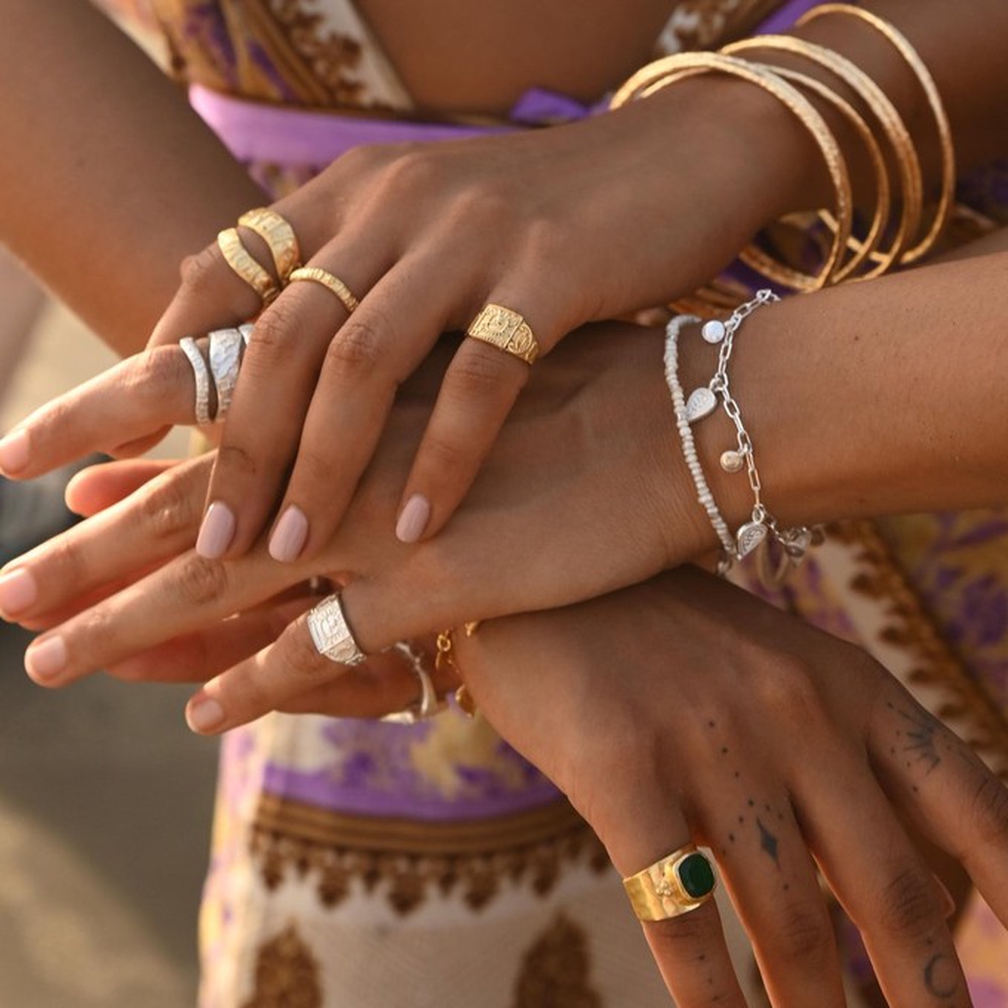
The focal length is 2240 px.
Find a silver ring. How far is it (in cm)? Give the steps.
Pixel: (224, 368)
Endpoints: (221, 421), (227, 329)
Size in pixels = √((227 - 221)² + (421 - 329)²) = 92 px
Physical size ≈ 2.0 cm
Depth = focal length · physical size / size in pixels = 2240 · 2.0 / 92 = 48.7 cm
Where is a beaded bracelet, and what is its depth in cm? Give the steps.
Pixel: (734, 455)
Endpoints: (693, 316), (776, 577)
Size in pixels = √((776 - 693)² + (577 - 316)²) = 274 px
Physical size ≈ 6.0 cm
Depth = focal length · physical size / size in pixels = 2240 · 6.0 / 274 = 49.1 cm
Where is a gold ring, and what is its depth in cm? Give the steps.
Pixel: (672, 885)
Endpoints: (630, 904), (713, 866)
Size in pixels = √((713 - 630)² + (904 - 866)²) = 91 px
Physical size ≈ 1.9 cm
Depth = focal length · physical size / size in pixels = 2240 · 1.9 / 91 = 46.8 cm
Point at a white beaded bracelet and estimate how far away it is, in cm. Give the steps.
Pixel: (687, 432)
Endpoints: (669, 322), (725, 568)
Size in pixels = √((725 - 669)² + (568 - 322)²) = 252 px
Physical size ≈ 5.5 cm
Depth = focal length · physical size / size in pixels = 2240 · 5.5 / 252 = 48.9 cm
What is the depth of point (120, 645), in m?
0.51
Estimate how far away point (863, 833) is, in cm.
47.0
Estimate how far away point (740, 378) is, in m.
0.49
